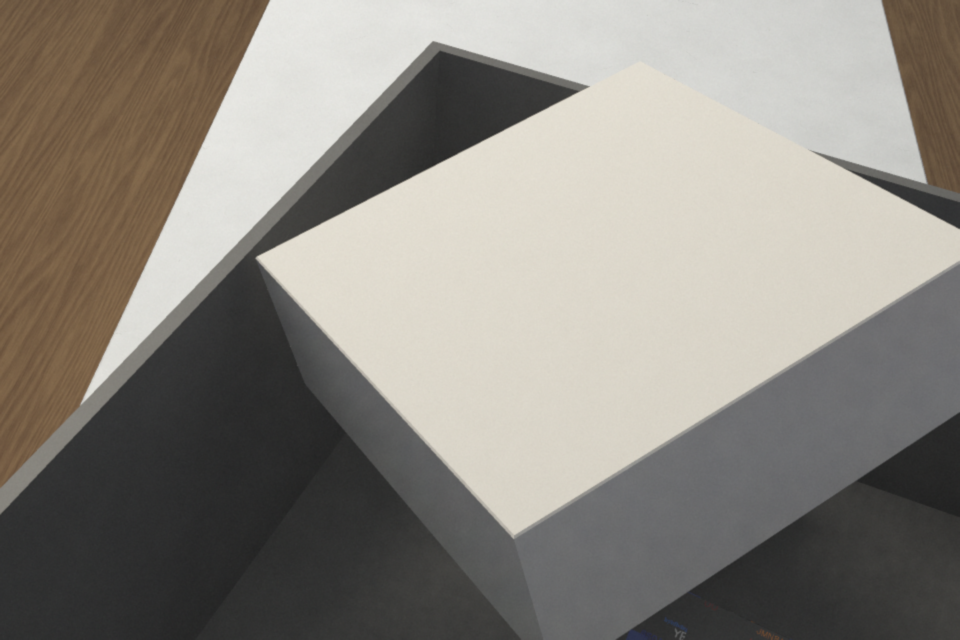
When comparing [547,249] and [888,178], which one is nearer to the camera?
[547,249]

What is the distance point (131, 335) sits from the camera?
2.980 feet

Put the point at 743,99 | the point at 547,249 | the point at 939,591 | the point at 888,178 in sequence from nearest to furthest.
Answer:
the point at 547,249 → the point at 888,178 → the point at 939,591 → the point at 743,99

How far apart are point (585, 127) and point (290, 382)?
21.4 cm

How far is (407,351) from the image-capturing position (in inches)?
21.91

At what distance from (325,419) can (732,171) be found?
0.31 metres

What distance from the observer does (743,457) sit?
1.681 ft

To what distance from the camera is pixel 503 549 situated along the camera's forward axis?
19.16 inches

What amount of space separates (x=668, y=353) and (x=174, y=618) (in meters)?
0.32

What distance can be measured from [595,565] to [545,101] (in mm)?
356

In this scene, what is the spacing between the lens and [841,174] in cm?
58.7

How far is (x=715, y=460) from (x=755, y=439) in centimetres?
1.9

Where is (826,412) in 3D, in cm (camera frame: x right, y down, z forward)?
(13.4, 3.6, 52.7)

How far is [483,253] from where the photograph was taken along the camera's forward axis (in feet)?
1.96

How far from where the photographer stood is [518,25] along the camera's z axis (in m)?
1.26

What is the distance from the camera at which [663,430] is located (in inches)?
19.30

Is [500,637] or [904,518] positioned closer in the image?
[500,637]

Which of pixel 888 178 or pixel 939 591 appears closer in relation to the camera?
pixel 888 178

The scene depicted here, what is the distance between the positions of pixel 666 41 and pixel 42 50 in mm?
1851

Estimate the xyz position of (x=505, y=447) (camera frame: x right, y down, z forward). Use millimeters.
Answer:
(9, 47, 501)

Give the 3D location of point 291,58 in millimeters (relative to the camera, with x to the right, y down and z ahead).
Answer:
(-165, -229, 1190)

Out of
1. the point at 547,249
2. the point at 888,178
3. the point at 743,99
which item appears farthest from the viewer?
the point at 743,99

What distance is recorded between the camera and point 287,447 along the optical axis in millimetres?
765
